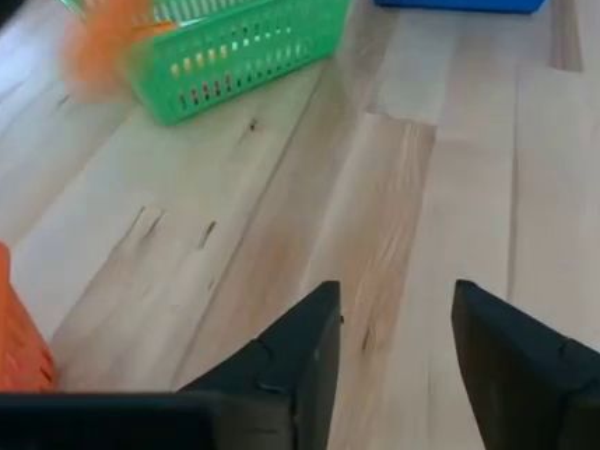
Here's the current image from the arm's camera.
1. Range to pixel column 176, row 236?
A. 16.9 inches
B. 8.6 inches
C. 2.2 inches
D. 4.4 inches
B
2. Estimate the camera's range to pixel column 216, row 111.
A. 15.5 inches
B. 7.5 inches
C. 10.8 inches
D. 5.2 inches
C
3. Need to know if pixel column 564, row 238 is further from the camera than pixel column 337, row 338.
A. No
B. Yes
B
